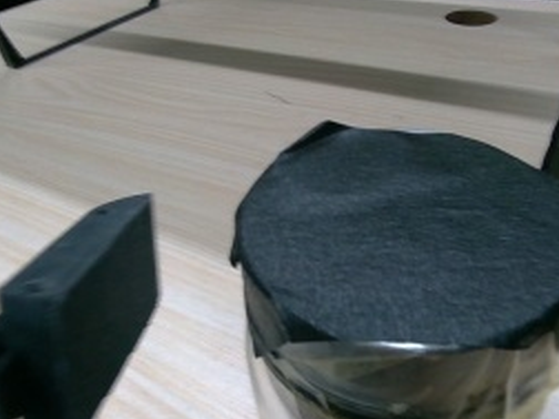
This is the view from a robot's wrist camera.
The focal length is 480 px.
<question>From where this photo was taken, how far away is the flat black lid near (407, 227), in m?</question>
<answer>0.075 m</answer>
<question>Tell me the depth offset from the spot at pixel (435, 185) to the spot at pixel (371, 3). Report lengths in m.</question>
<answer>0.432 m</answer>
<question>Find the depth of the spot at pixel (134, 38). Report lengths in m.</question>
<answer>0.484 m</answer>
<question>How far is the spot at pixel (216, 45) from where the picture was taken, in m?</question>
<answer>0.449 m</answer>
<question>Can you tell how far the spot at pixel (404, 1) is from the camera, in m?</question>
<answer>0.515 m</answer>
